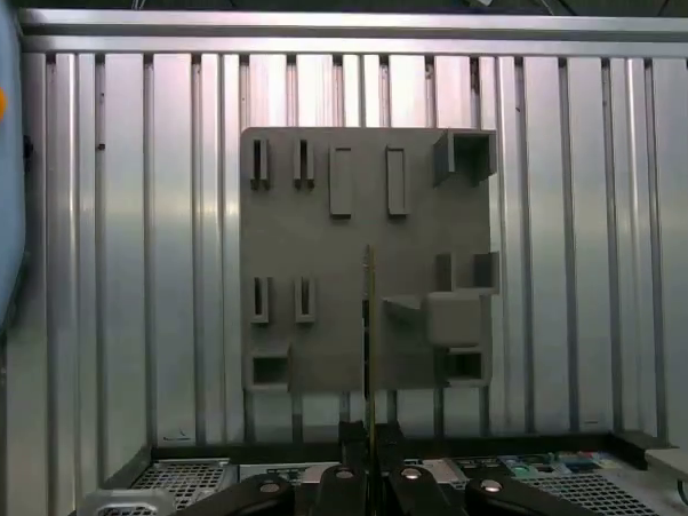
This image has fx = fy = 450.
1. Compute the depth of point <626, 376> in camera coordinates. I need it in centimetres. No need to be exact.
39 cm
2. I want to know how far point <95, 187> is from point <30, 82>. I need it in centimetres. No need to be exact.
10 cm
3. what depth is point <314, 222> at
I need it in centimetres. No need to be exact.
37 cm
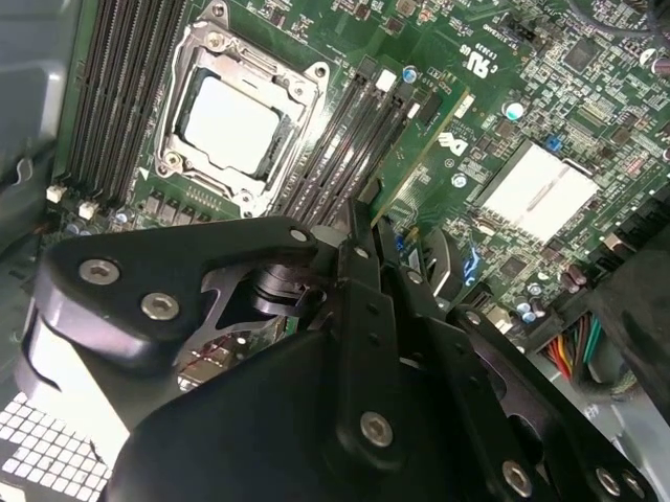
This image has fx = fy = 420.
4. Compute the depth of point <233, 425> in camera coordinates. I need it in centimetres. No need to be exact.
6 cm
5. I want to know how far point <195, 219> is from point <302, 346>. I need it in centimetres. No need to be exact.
19 cm
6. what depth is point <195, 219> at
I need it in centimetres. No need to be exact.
25 cm
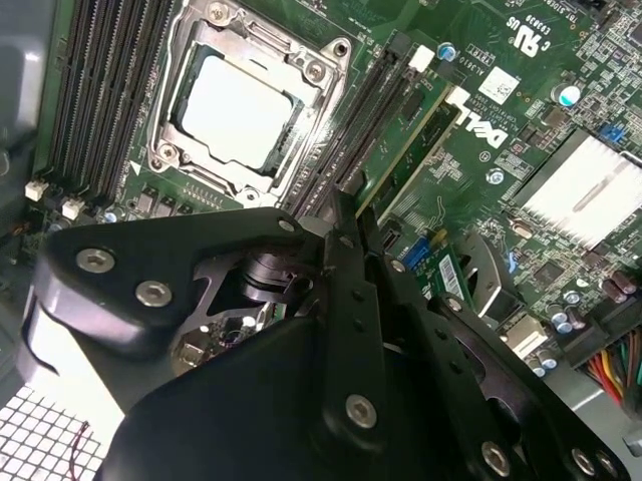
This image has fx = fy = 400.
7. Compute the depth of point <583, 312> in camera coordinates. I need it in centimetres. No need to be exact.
22 cm
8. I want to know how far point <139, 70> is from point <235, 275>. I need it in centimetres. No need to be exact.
13 cm
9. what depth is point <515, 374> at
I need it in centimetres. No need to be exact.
10 cm
